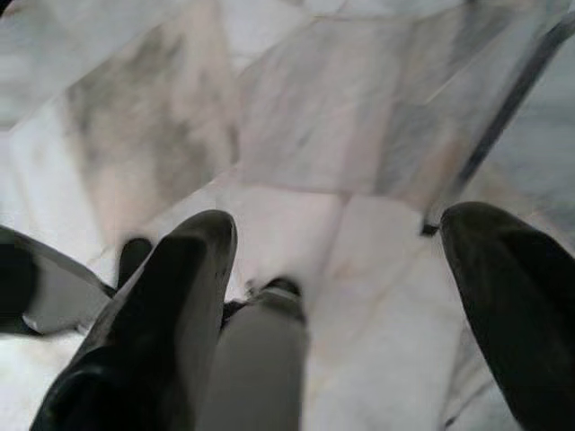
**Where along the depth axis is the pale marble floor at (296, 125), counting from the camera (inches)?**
25.2 inches.

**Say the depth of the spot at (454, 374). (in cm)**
The camera is 58.7 centimeters from the spot at (454, 374).

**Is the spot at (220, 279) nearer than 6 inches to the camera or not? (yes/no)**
yes

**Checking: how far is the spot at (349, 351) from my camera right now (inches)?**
I'd estimate 23.8 inches.

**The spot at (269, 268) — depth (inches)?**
24.6 inches from the camera.

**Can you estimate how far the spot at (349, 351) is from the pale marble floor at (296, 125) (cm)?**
Roughly 39.7 centimeters.

